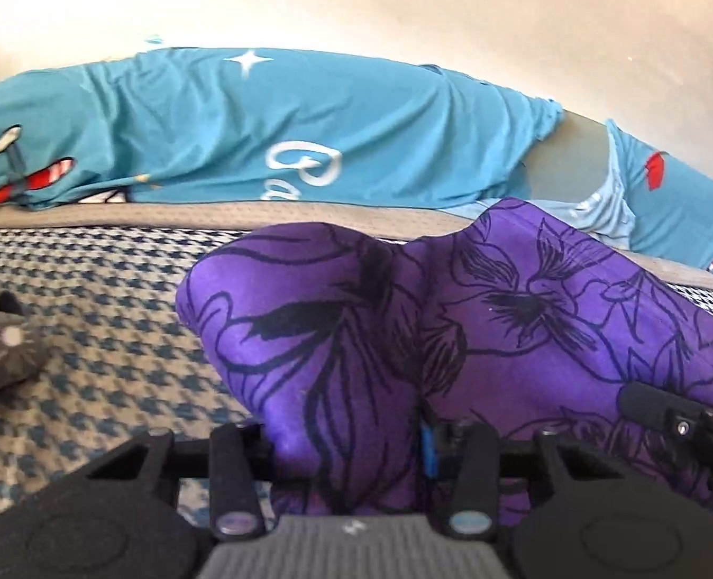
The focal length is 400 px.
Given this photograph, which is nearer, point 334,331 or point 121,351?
point 334,331

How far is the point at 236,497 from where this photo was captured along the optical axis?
66 mm

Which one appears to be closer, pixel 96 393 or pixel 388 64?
pixel 96 393

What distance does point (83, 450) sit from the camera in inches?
7.22

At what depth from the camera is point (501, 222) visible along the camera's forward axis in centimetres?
21.8

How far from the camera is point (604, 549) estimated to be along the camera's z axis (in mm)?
44

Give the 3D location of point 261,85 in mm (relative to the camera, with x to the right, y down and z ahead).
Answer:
(-98, -214, 363)

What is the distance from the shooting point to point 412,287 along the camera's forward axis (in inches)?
6.44

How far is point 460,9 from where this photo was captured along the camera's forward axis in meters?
0.392

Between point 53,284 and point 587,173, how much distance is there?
23.83 inches

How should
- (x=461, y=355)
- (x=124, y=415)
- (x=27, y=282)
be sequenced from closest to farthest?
(x=461, y=355), (x=124, y=415), (x=27, y=282)

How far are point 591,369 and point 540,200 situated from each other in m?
0.342

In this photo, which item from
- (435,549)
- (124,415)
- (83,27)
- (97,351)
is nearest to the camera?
(435,549)

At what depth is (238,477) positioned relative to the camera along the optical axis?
2.90 inches

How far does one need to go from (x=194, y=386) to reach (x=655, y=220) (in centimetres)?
61.6

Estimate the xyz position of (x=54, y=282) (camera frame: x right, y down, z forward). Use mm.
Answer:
(-276, -11, 283)

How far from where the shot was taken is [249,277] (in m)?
0.124

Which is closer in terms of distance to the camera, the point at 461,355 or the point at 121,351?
the point at 461,355

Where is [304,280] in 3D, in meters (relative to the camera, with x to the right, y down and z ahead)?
(-0.016, -0.003, 0.125)

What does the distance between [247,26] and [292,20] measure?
0.056 m

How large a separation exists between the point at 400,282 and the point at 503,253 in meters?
0.078

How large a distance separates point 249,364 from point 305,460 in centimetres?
3.3

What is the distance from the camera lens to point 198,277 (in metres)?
0.131
